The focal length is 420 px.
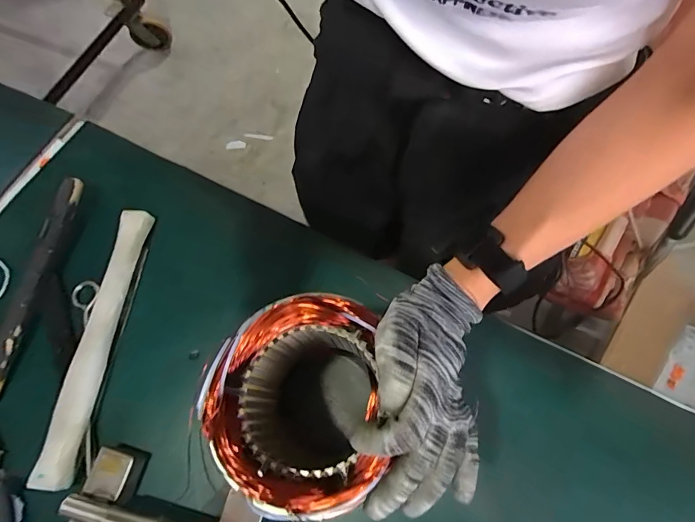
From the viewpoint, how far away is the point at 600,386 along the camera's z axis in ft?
1.43

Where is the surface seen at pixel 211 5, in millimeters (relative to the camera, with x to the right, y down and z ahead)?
(-526, -999, 1690)

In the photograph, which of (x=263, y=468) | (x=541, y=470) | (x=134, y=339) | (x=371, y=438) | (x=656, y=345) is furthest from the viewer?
(x=656, y=345)

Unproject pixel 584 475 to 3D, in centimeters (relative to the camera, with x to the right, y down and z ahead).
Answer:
(24.1, 21.7, 40.9)

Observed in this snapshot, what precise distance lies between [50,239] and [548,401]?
1.919 ft

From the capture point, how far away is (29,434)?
47.0cm

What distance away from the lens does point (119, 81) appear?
149.3 centimetres

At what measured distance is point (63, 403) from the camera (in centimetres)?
44.1

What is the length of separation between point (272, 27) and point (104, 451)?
5.060ft

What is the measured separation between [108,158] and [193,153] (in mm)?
1027

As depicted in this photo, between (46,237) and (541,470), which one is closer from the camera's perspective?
(541,470)

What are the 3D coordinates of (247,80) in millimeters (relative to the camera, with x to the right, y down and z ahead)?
(-348, -640, 1522)

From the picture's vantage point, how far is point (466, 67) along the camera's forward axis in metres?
0.28

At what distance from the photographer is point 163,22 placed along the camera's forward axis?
161.6 centimetres

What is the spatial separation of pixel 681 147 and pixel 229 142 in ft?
4.52

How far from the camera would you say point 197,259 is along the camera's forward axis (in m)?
0.55

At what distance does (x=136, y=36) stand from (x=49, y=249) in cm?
131.4

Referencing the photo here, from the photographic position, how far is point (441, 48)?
0.27m

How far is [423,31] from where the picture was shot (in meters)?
0.26

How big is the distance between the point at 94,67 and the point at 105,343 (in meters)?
1.34

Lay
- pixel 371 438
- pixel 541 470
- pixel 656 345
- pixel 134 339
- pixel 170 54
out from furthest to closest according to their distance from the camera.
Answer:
pixel 170 54 > pixel 656 345 > pixel 134 339 > pixel 541 470 > pixel 371 438

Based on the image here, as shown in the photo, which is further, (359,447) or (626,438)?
(626,438)

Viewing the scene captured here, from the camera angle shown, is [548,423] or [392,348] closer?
[392,348]
